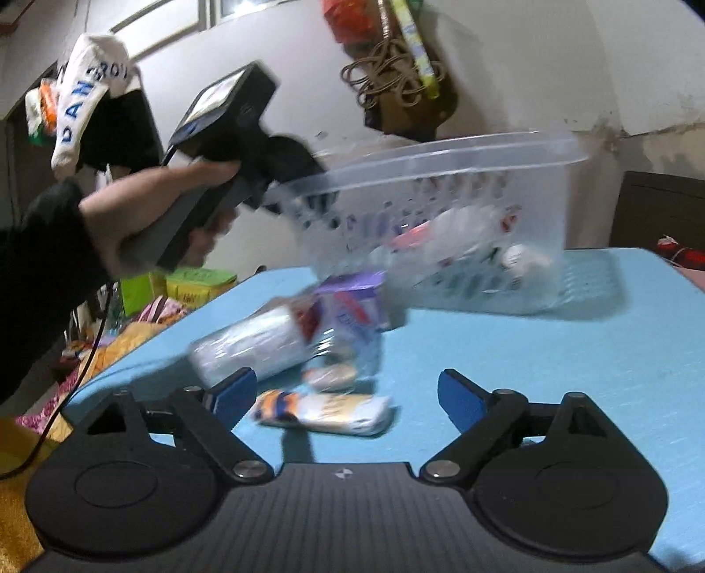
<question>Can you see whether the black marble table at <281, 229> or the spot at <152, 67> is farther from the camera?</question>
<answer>This image doesn't seem to have a black marble table in it.</answer>
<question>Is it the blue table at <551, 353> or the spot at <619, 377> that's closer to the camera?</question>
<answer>The spot at <619, 377></answer>
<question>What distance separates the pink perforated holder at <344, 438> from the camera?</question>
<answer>I don't see the pink perforated holder anywhere in the frame.</answer>
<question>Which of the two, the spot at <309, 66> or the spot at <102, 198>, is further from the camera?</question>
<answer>The spot at <309, 66></answer>
